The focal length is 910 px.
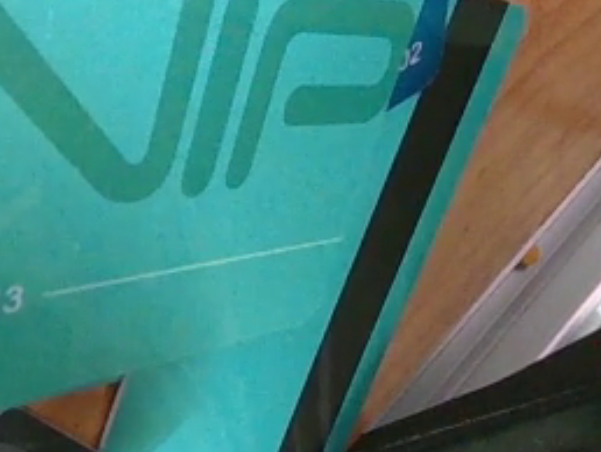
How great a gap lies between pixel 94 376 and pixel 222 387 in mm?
24

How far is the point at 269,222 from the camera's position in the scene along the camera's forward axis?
0.100m

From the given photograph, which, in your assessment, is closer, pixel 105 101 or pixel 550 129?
pixel 105 101

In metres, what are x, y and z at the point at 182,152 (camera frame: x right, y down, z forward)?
(-0.011, -0.007, 0.084)

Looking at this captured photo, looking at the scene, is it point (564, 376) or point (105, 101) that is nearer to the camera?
point (105, 101)

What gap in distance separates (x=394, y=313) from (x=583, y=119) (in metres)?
0.056

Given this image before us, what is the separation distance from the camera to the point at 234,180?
92 millimetres

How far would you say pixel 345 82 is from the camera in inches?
3.92

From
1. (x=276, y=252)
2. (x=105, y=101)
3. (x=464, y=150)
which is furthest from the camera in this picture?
(x=464, y=150)

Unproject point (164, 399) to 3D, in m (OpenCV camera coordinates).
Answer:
(-0.015, 0.020, 0.102)

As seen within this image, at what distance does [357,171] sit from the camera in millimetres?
109

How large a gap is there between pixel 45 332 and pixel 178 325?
0.062 ft

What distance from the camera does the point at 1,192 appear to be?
0.069 metres

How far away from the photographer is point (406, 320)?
0.145 meters

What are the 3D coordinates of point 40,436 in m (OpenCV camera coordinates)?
(-0.026, 0.021, 0.089)

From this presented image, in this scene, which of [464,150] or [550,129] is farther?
[550,129]

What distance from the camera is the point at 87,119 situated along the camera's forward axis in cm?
7.3

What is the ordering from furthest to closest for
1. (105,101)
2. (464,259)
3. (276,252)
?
1. (464,259)
2. (276,252)
3. (105,101)

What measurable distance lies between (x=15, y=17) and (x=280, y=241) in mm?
47

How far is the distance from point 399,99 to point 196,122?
0.110 ft

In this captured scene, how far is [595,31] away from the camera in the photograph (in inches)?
6.12

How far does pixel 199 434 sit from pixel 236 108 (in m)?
0.043

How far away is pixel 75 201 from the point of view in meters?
0.075
